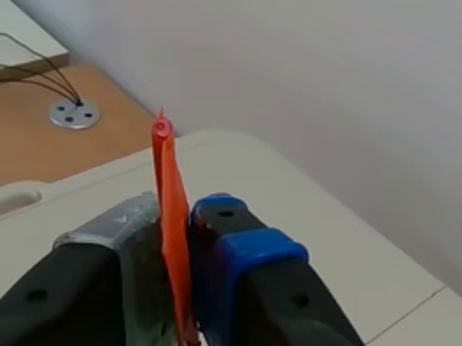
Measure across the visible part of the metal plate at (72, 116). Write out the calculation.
Physical size: about 7.1 cm
Edges: (49, 113), (98, 113)
Apparent size = 98 - 49 = 49 px
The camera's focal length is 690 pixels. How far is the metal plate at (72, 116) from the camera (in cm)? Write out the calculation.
Depth = focal length * physical size / apparent size = 690 * 7.1 / 49 = 100.0 cm
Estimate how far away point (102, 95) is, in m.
1.069
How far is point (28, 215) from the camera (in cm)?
54.5
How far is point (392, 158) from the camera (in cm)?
74.6
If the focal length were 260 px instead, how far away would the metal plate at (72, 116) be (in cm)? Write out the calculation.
Depth = focal length * physical size / apparent size = 260 * 7.1 / 49 = 37.7 cm
